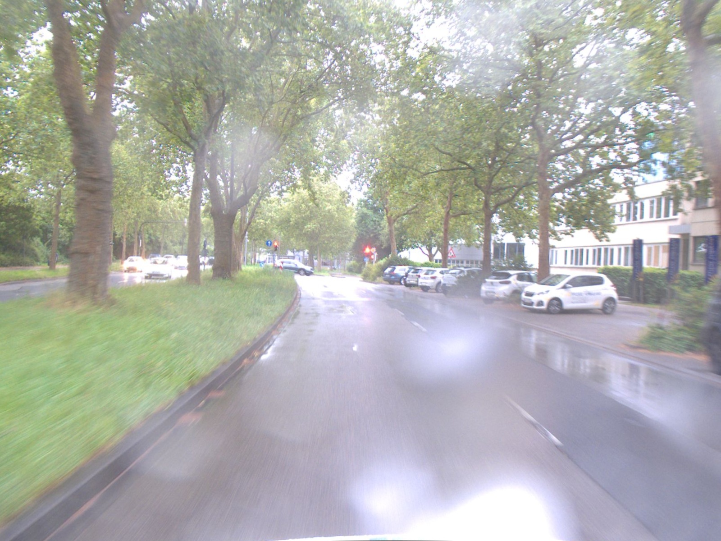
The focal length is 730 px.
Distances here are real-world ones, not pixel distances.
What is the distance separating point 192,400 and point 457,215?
156 feet

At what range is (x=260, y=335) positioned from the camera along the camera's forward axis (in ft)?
44.6

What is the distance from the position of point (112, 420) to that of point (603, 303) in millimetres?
23049

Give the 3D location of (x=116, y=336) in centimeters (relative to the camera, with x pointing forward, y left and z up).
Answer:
(988, 325, -84)

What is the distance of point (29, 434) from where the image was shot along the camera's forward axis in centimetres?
512

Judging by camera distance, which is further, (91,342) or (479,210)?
(479,210)

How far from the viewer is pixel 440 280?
44.7 metres

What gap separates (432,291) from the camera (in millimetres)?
38509

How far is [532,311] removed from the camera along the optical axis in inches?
949

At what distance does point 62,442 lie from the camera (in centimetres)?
516

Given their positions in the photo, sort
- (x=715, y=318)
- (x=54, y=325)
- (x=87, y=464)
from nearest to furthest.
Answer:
(x=87, y=464) < (x=54, y=325) < (x=715, y=318)

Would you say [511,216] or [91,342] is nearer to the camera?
[91,342]

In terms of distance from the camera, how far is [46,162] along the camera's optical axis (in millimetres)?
43363

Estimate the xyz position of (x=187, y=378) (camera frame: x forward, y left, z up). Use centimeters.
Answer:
(799, 187, -112)

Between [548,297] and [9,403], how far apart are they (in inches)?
873

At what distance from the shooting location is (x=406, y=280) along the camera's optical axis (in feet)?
179

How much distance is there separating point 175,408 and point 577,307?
2217 cm

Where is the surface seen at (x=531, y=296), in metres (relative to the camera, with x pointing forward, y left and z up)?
(26.30, -6.21, -0.92)

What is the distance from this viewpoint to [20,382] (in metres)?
6.52

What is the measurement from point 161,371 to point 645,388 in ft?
20.1

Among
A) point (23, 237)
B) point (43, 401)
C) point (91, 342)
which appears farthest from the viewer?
point (23, 237)

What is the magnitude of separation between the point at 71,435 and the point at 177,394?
2222 mm

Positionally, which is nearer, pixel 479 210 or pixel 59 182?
pixel 479 210
